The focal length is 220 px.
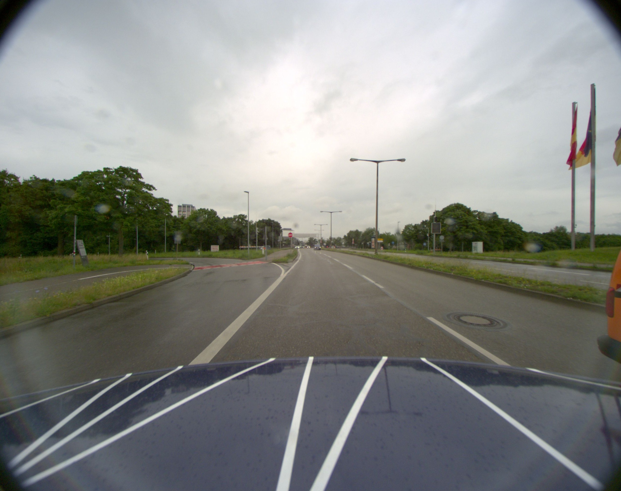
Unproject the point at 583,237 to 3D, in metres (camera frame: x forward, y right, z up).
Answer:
(2.43, 3.03, 0.12)

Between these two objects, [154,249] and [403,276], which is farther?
[154,249]

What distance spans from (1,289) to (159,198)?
19.0m

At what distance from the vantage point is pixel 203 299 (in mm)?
6867

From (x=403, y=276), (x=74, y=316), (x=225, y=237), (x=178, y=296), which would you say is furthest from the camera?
(x=225, y=237)

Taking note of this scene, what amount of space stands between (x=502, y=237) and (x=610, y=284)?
79065mm

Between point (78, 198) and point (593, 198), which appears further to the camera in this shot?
point (593, 198)

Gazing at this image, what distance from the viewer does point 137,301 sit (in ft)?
22.9

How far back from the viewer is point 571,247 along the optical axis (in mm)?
2574

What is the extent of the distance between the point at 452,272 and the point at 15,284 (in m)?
17.9

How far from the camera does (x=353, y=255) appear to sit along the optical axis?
2772 centimetres

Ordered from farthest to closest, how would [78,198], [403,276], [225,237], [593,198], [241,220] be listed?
[225,237]
[241,220]
[593,198]
[78,198]
[403,276]

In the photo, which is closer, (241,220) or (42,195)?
(42,195)

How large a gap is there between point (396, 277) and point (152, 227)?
52230 mm

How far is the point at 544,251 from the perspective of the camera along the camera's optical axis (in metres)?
2.84

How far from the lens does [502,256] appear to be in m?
3.47

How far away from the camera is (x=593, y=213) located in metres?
24.7

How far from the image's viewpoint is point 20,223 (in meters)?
26.3

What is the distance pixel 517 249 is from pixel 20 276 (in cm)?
1822

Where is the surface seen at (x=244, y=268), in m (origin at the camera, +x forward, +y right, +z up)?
(16.24, -5.03, -1.52)

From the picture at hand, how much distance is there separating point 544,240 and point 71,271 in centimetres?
1932

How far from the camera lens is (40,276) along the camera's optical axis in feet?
34.3

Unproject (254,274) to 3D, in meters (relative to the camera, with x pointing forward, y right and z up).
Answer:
(12.43, -3.25, -1.54)
